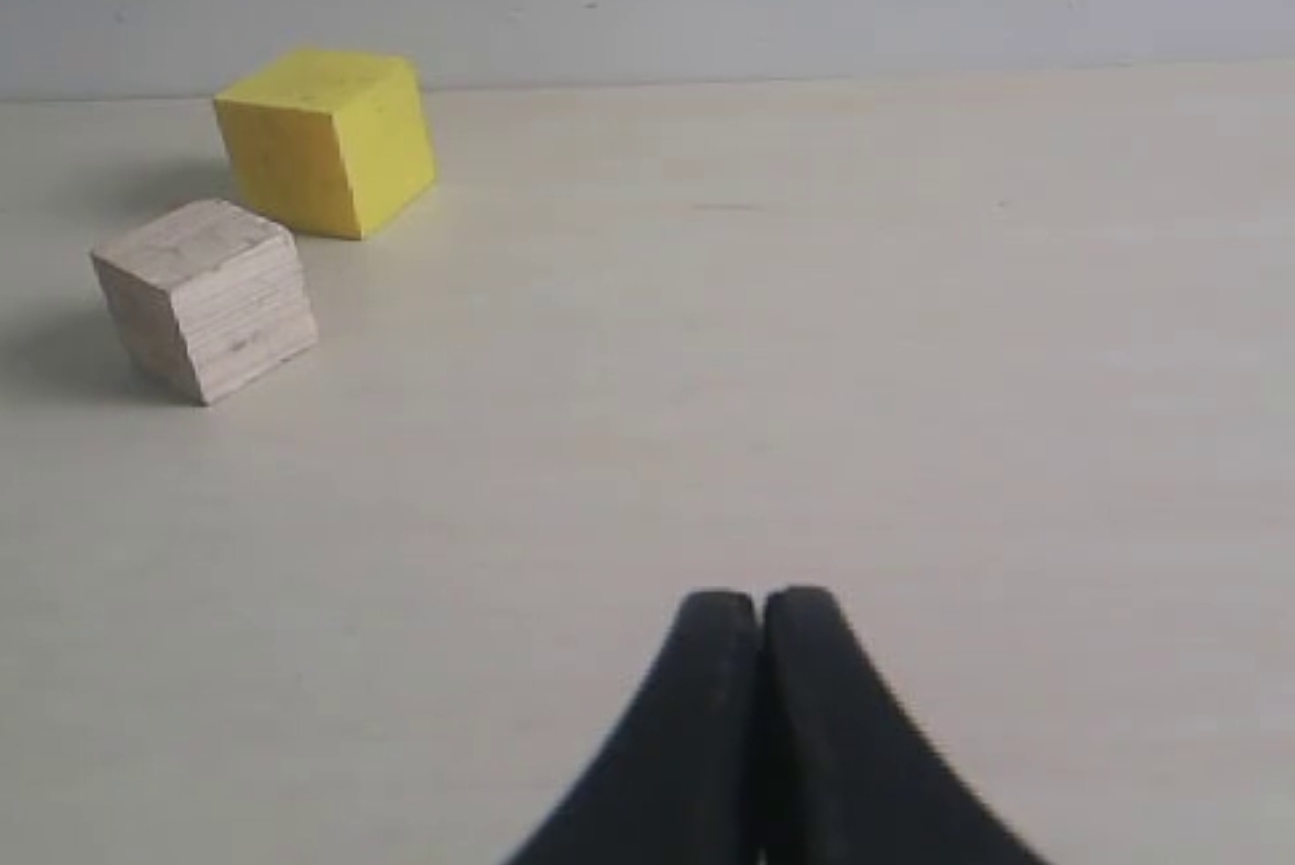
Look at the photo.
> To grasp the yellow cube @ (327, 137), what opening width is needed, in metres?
Somewhere near 0.082 metres.
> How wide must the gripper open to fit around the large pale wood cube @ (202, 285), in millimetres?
69 millimetres wide.
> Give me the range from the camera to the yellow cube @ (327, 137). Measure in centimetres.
Estimated at 54.4 centimetres.
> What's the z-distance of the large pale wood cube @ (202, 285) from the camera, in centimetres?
Somewhere near 45.5 centimetres.
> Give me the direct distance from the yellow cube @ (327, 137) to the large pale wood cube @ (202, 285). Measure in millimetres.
About 110 millimetres, straight-line.
